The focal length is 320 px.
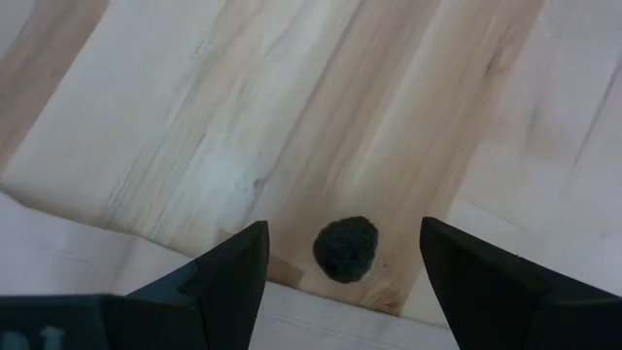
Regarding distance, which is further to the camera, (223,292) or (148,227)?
(148,227)

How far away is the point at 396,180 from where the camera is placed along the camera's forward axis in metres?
0.137

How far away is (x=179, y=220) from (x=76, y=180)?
47 mm

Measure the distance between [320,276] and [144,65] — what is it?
0.120m

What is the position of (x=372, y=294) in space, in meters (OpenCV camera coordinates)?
(0.025, 0.049, 0.132)

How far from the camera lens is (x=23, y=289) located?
0.120 meters

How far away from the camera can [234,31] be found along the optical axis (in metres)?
0.141

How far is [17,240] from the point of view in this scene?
0.400 feet

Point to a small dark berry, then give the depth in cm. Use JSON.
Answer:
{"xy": [347, 249], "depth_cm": 11.8}

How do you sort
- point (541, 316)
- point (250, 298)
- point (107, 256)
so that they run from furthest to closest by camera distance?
point (107, 256), point (250, 298), point (541, 316)

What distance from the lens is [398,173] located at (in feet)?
0.452

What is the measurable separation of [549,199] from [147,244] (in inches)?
6.90

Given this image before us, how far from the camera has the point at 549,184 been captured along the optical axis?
0.140 metres

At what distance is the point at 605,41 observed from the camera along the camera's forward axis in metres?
0.148

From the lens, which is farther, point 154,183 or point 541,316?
point 154,183

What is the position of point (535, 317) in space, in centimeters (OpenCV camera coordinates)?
(4.1, 2.6, 5.8)

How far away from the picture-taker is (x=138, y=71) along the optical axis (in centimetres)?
13.7

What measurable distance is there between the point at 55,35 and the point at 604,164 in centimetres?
25.3
